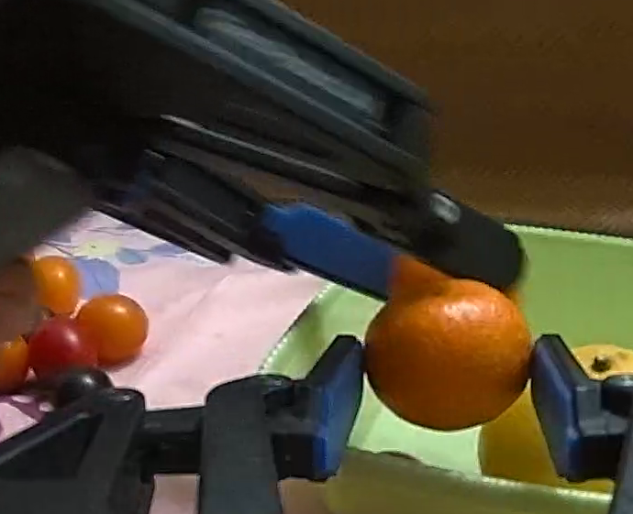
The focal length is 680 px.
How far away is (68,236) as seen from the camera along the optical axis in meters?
0.43

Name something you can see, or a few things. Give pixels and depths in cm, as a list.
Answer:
- yellow fruit [515, 440]: 16.4 cm
- orange [449, 362]: 13.5 cm

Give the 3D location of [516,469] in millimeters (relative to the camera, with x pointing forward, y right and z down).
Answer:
(163, 48, 55)

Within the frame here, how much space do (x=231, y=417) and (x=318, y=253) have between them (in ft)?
0.38

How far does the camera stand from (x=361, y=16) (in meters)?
0.46

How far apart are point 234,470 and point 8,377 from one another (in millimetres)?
214

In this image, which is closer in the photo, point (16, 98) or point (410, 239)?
point (16, 98)

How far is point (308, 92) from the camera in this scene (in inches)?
4.52

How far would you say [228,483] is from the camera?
7.0 centimetres

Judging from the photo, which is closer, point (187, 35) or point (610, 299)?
point (187, 35)

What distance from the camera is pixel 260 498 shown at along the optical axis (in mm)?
66

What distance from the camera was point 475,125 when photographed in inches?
17.92

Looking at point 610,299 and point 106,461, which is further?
point 610,299

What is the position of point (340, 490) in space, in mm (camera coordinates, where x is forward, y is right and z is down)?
(171, 5, 61)

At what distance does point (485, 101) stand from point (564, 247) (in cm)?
19.1

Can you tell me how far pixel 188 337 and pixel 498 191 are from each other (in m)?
0.25

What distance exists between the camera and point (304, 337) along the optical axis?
211 mm

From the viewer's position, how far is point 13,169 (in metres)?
0.12
